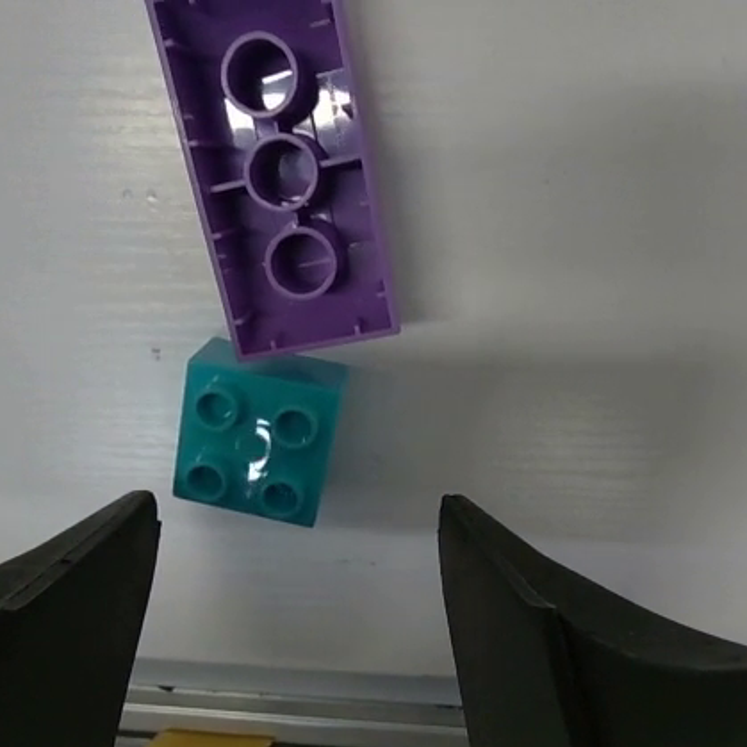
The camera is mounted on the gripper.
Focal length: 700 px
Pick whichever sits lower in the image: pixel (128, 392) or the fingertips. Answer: The fingertips are lower in the image.
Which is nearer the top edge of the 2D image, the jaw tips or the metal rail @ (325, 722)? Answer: The jaw tips are nearer the top of the 2D image than the metal rail @ (325, 722).
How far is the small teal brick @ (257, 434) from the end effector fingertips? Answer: The gap is 2.0 centimetres.
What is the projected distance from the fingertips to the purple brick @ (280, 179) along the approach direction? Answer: 3.4 centimetres along the approach axis.
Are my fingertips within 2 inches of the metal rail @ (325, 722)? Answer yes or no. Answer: No
